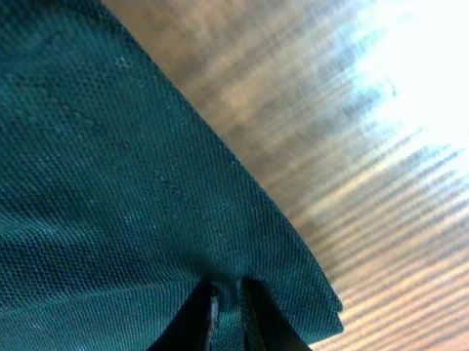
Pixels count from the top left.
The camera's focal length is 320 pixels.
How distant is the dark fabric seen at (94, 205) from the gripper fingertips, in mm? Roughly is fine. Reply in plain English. About 46mm.
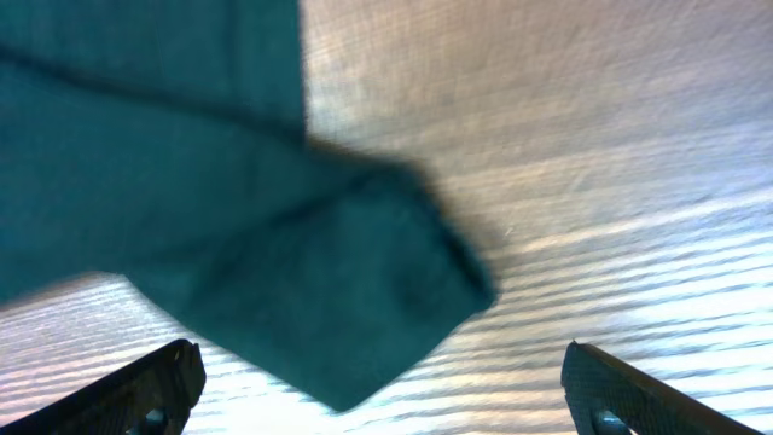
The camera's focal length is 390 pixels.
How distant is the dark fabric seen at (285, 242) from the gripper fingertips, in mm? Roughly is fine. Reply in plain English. About 84mm.
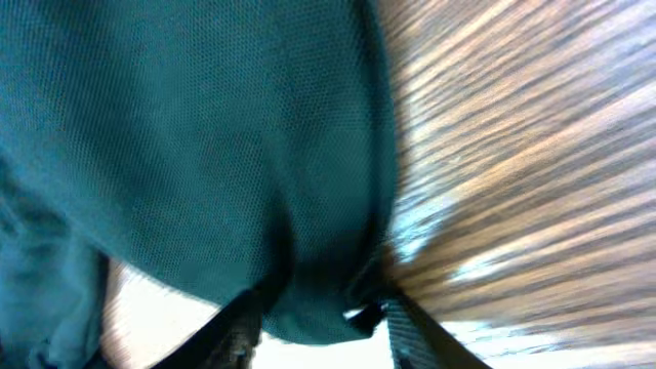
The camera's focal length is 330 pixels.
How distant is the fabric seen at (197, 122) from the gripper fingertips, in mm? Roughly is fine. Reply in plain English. About 62mm.
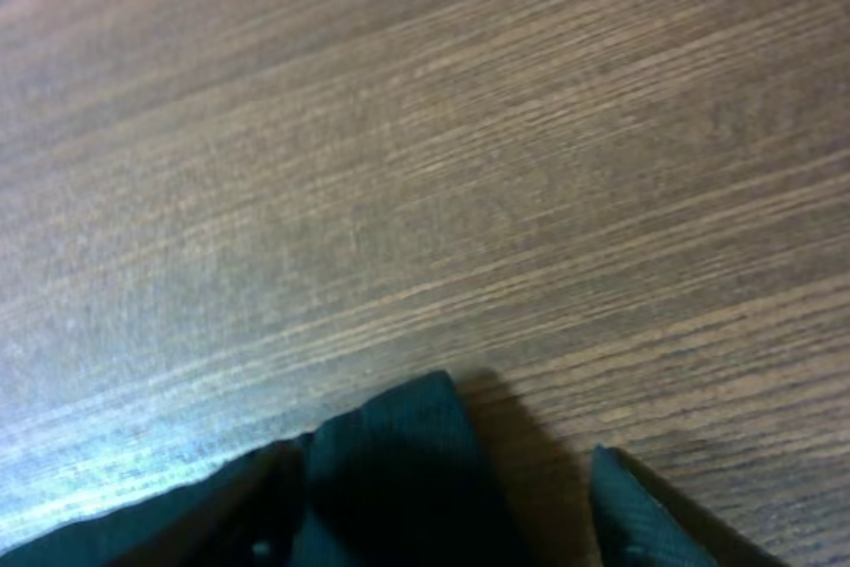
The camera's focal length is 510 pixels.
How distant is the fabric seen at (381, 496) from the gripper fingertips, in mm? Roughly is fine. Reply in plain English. About 25mm.
